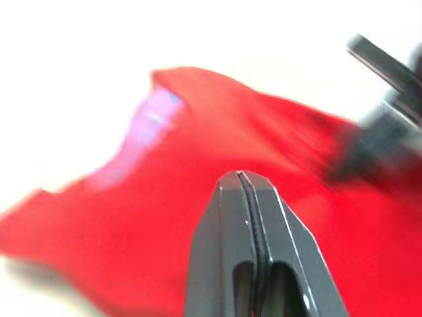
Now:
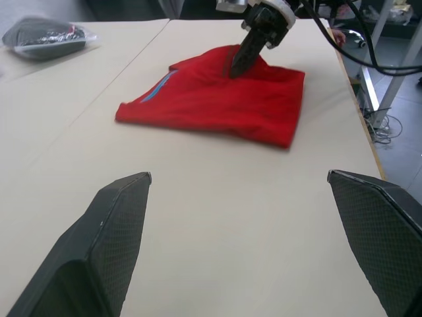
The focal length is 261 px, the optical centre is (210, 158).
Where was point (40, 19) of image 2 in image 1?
out of view
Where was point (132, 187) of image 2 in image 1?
on the gripper
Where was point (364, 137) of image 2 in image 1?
out of view
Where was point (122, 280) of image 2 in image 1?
on the gripper
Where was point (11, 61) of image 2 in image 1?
out of view
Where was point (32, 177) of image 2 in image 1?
out of view
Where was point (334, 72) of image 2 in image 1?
out of view
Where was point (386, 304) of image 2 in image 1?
on the gripper
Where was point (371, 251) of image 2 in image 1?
on the gripper
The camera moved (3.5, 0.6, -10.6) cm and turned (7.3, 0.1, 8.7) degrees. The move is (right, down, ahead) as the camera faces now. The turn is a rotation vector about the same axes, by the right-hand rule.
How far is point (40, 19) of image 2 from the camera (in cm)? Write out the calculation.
In image 1: out of view, so can't triangulate
Estimated depth ≈ 53.8 cm
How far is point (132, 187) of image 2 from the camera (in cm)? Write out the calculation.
In image 1: it moves with the camera, so can't triangulate
Estimated depth ≈ 8.1 cm
